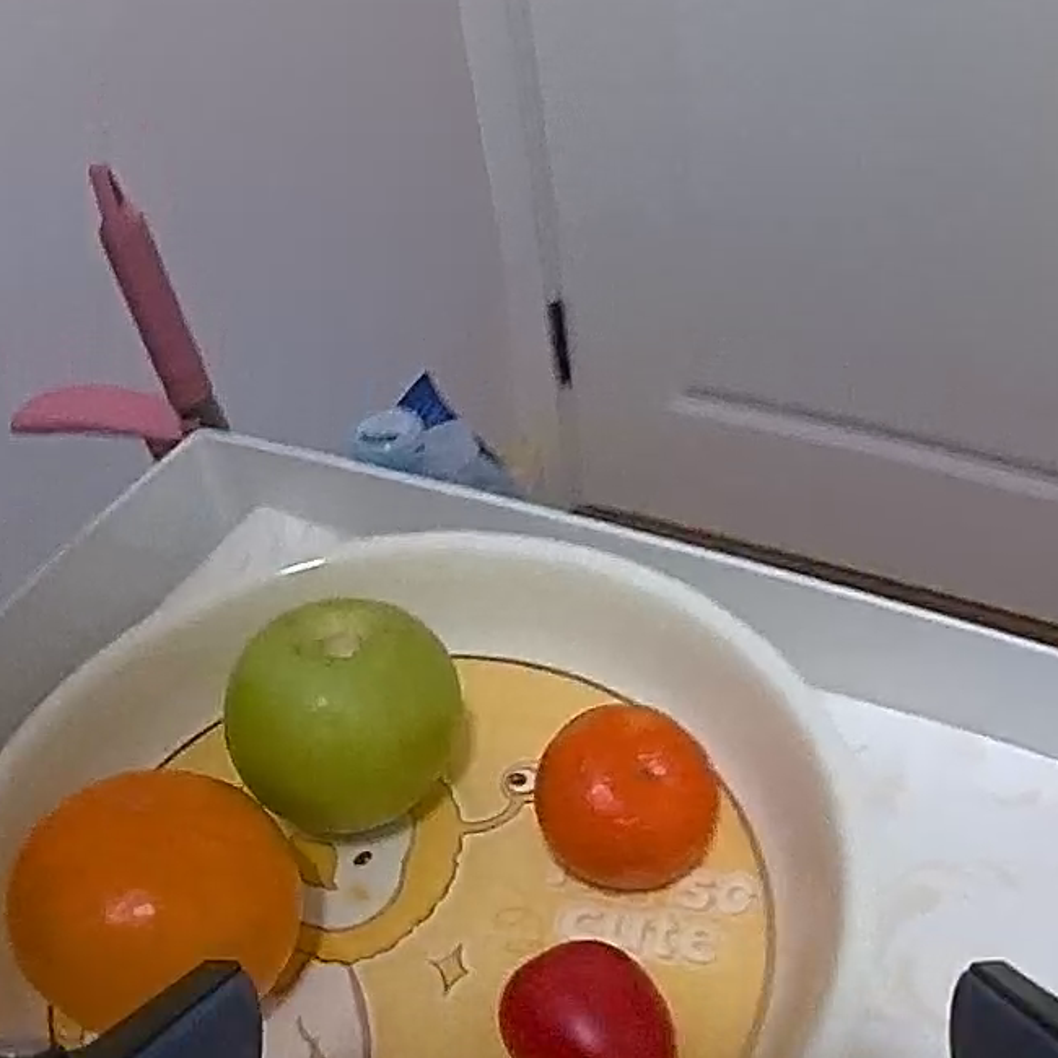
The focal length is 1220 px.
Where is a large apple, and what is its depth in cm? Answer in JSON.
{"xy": [341, 715], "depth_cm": 25.0}
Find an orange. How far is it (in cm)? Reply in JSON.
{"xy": [142, 876], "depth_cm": 21.8}
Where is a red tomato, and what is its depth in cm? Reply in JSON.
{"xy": [585, 1024], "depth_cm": 21.6}
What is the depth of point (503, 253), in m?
1.31
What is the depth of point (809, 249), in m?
1.16
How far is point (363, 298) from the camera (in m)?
1.14
